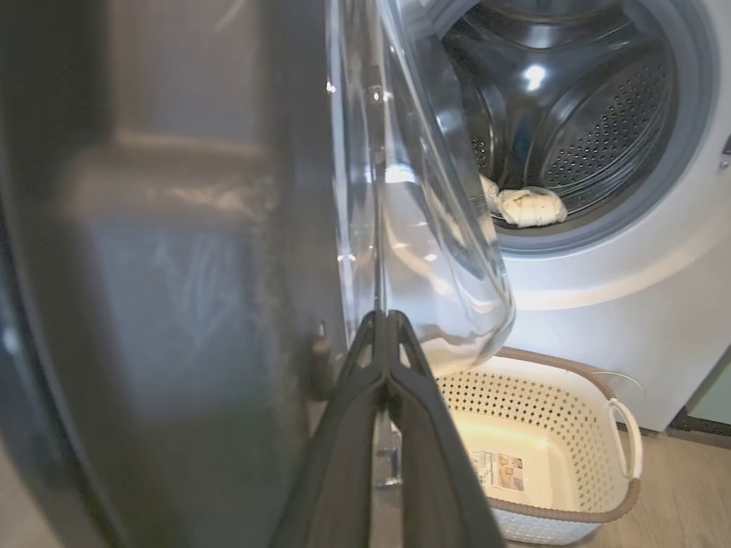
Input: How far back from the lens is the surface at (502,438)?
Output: 61.4 centimeters.
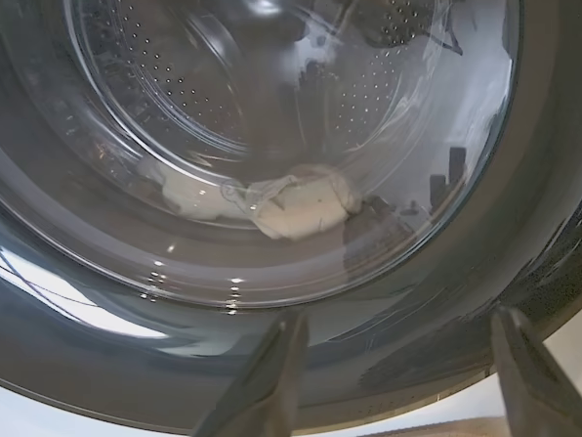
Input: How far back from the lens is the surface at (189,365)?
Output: 34.1 centimeters.
